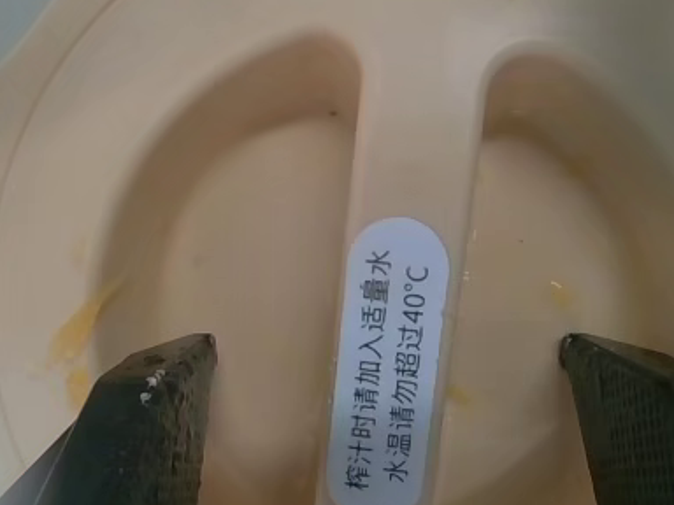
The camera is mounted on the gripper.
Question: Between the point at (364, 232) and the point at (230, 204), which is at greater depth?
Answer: The point at (230, 204).

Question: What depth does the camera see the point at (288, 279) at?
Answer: 10.9cm.

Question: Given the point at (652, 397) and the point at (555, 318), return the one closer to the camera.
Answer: The point at (652, 397).

